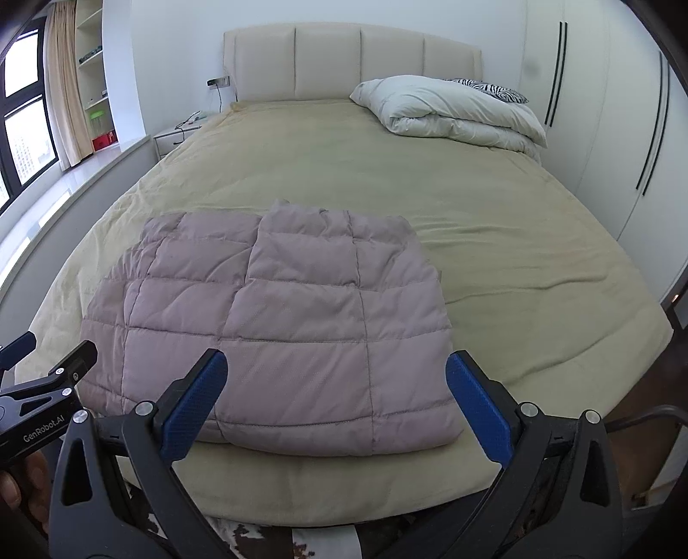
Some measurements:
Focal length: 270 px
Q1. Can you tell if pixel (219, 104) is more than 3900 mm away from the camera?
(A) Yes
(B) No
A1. (B)

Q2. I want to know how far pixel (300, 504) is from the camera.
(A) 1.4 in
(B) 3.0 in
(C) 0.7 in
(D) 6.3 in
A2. (D)

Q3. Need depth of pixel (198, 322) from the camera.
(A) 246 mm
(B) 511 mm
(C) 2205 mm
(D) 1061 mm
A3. (A)

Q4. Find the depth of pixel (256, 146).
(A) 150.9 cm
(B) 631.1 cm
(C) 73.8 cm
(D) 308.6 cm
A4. (C)

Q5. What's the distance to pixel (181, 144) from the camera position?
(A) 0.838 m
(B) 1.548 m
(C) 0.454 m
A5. (A)

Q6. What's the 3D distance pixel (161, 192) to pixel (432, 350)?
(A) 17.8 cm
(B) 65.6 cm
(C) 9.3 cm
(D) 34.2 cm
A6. (B)

